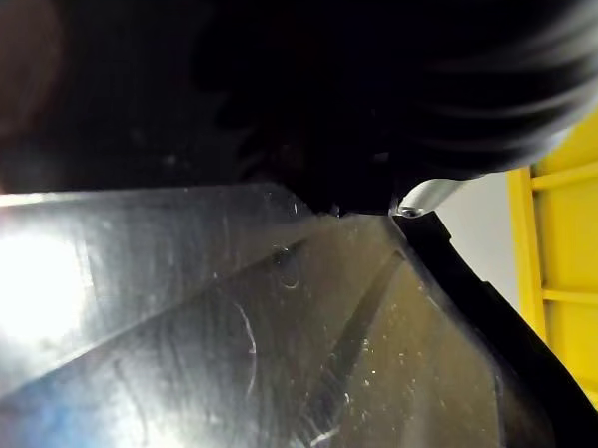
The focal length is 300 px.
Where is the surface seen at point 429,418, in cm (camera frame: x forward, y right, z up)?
(8.4, 3.7, -5.6)

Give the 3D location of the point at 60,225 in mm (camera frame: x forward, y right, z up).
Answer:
(83, -65, -1)

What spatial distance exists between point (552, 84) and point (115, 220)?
0.09m

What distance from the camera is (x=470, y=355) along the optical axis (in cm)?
11.2

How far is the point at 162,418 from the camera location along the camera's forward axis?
0.196 ft

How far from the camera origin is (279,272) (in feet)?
0.25

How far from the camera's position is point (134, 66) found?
0.232ft

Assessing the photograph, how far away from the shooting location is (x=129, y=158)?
10.4cm

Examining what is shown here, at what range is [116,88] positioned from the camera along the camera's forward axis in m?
0.09

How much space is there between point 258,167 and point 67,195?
60 mm

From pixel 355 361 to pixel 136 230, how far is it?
0.07m

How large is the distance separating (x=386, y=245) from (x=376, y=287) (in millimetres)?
20

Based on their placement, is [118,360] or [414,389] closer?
[118,360]

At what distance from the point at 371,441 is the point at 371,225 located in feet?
0.22

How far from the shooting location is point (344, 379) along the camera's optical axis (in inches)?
3.11

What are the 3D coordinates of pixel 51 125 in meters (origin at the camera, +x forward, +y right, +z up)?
(0.087, -0.070, 0.028)

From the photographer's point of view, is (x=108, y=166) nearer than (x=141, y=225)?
No

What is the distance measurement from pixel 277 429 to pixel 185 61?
82 millimetres

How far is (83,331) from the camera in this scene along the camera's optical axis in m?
0.06

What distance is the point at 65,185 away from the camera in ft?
0.29
